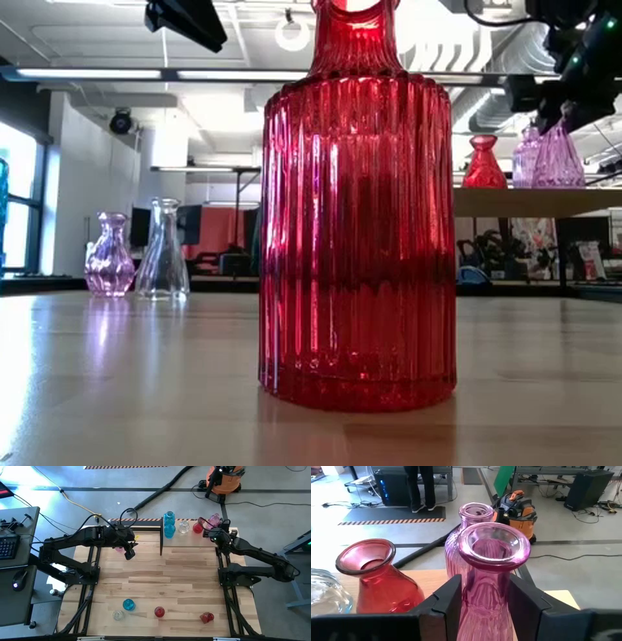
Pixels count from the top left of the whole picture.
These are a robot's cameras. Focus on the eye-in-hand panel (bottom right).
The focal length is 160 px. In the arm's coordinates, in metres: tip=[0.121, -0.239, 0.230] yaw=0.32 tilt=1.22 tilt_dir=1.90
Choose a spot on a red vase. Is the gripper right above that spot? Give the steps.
Red vase: pixel (374, 580)
Where the gripper would land: (485, 580)
Offset right in the image ≈ -0.091 m
Offset up in the image ≈ 0.014 m
Image right, in the arm's axes = (cos(yaw), sin(yaw)) = (cos(0.32), sin(0.32)) = (0.949, 0.315)
Image up, in the arm's axes = (-sin(yaw), cos(yaw)) = (-0.315, 0.949)
Move = offset right · image right + offset up · image up = -0.091 · (0.949, 0.315) + 0.014 · (-0.315, 0.949) = (-0.091, -0.015) m
New position = tip + move = (0.121, -0.239) + (-0.091, -0.015) = (0.030, -0.254) m
Distance to move = √((-0.091)² + (-0.015)²) = 0.092 m
Lined up (within 0.02 m)? 0.092 ≥ 0.02, so no
